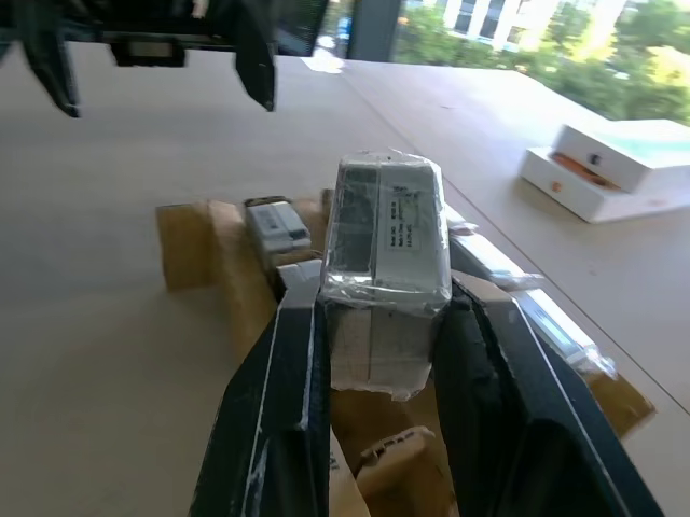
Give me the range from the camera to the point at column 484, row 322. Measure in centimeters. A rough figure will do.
approx. 7cm
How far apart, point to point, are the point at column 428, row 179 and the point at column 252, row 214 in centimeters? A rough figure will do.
approx. 13cm
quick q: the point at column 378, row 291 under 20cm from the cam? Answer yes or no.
yes
